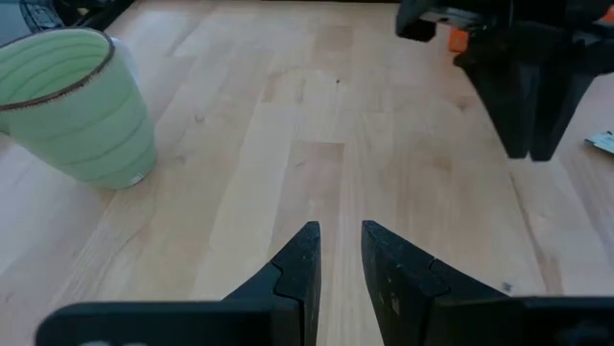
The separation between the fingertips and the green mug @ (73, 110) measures 180 mm.
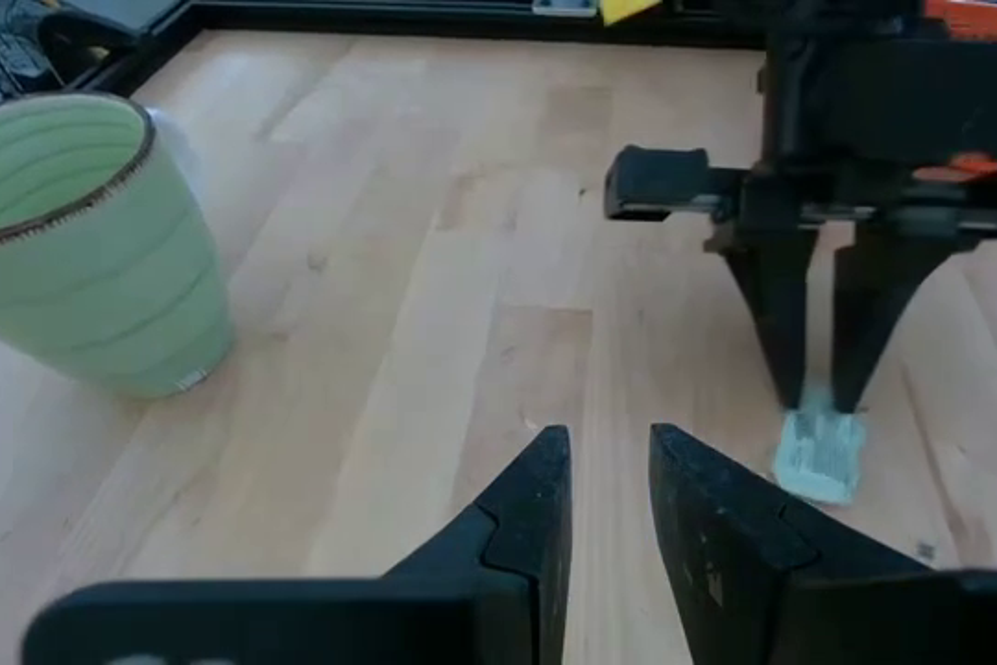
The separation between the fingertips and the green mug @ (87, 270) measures 186 mm.
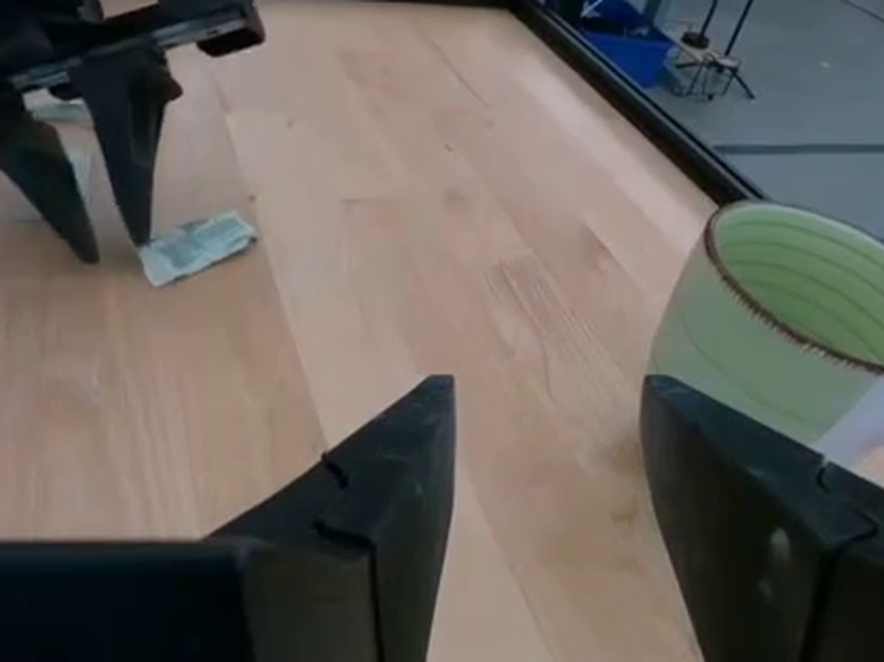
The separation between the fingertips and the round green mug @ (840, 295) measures 196 mm.
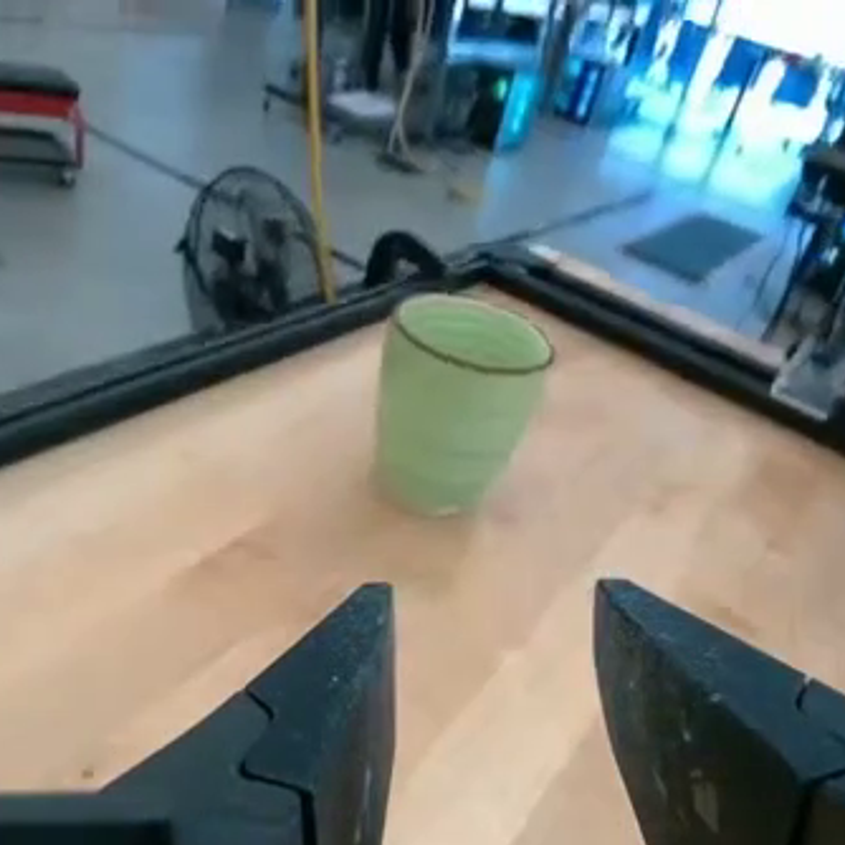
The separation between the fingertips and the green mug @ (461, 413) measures 307 mm.
